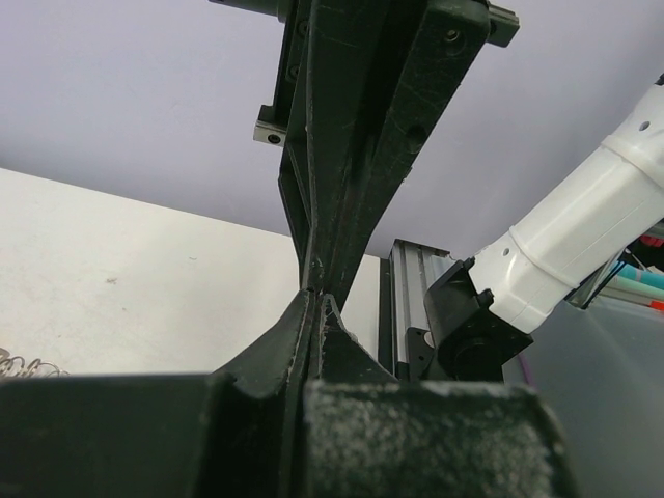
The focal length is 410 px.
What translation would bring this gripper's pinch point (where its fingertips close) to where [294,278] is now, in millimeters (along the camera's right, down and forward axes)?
(-42, 16, 390)

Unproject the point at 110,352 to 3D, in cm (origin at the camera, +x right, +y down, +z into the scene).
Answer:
(-21.0, 9.4, 38.7)

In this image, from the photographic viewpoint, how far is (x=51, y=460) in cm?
3.0

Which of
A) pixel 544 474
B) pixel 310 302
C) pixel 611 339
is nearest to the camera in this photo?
pixel 544 474

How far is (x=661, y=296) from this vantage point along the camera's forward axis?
70.9 cm

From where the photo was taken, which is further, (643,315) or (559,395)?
(643,315)

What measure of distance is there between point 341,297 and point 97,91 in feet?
2.00

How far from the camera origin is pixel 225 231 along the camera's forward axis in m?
0.60

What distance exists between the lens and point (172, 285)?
48.1cm

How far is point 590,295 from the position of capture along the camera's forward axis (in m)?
0.63

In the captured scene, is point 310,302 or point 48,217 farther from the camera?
point 48,217

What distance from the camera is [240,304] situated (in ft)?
1.57

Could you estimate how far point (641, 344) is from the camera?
58.2 centimetres

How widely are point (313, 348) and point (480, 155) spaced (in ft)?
1.83

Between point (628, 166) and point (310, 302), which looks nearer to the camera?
point (310, 302)

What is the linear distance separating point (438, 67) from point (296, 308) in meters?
0.09

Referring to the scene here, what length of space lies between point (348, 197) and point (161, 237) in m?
0.46

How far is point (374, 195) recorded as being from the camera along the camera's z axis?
151 millimetres

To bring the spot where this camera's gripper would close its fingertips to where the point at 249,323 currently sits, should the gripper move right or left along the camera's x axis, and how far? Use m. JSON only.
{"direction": "left", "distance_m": 0.085}

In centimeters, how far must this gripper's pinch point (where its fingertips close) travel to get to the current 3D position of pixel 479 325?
21.3

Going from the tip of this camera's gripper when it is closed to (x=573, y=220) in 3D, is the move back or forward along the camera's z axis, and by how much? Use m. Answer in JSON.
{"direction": "forward", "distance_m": 0.133}

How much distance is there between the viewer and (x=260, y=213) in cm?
67.3

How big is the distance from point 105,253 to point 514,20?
504mm

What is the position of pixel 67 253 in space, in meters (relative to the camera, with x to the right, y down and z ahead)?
(-0.316, 0.000, 0.488)

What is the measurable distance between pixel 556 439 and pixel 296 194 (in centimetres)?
16.9

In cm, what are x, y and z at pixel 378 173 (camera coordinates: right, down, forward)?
(1.8, -2.9, 14.9)

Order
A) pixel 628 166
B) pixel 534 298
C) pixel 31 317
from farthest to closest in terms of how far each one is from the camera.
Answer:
1. pixel 31 317
2. pixel 534 298
3. pixel 628 166
